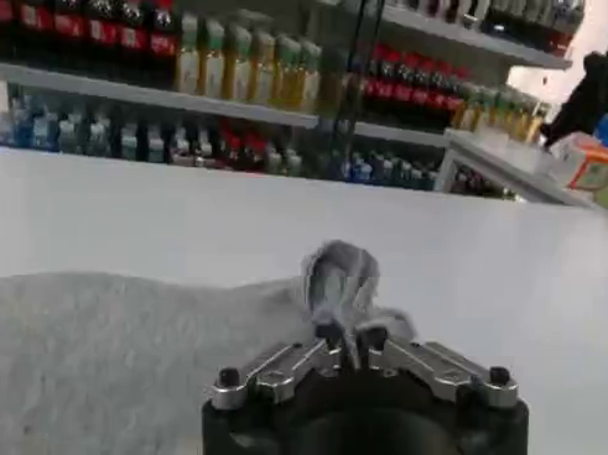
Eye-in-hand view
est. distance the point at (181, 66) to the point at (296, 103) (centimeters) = 34.7
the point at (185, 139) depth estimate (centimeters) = 130.2
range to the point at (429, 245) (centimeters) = 46.6
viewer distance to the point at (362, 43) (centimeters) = 110.3
